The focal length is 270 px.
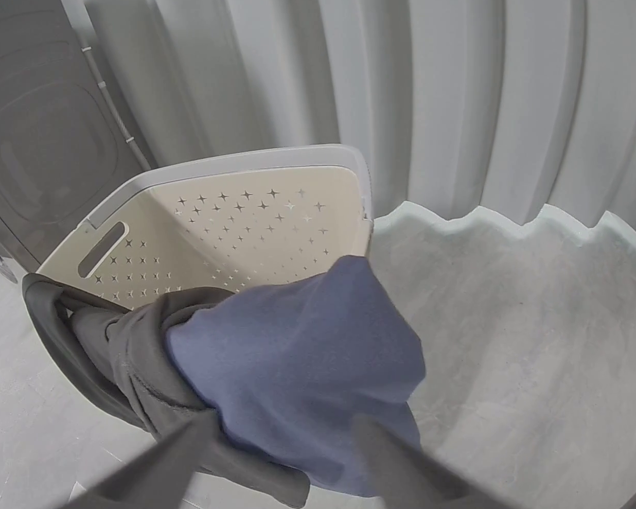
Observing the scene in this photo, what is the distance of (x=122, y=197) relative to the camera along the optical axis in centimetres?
35.3

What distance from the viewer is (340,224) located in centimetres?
36.5

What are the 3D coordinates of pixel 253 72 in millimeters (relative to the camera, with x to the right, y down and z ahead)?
(-146, -461, 588)

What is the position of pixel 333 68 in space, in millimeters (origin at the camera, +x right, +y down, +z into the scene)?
(47, -426, 552)

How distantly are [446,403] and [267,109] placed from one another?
0.757 metres

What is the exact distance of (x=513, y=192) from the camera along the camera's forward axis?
624 millimetres

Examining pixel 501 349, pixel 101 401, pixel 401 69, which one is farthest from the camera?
pixel 401 69

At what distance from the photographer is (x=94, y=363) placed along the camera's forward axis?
0.197 meters

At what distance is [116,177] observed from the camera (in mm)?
528

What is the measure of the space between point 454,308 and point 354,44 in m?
0.579

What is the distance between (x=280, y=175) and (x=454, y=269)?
1.578 feet

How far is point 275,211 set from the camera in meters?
0.382

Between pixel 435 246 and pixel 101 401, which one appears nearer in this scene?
pixel 101 401

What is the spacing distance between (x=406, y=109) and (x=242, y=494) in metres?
0.827

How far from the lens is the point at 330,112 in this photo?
62.1 centimetres

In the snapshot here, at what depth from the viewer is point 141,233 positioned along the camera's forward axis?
390 mm

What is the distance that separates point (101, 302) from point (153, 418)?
189 millimetres

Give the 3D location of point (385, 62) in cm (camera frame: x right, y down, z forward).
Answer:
(14.9, -39.5, 48.7)

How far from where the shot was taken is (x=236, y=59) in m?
0.573

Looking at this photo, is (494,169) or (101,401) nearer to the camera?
(101,401)

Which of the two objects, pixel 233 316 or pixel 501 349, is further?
pixel 501 349

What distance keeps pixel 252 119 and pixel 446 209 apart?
1.884ft

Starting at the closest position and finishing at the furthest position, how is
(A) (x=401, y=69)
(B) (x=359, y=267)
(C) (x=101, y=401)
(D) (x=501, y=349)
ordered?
(B) (x=359, y=267), (C) (x=101, y=401), (D) (x=501, y=349), (A) (x=401, y=69)
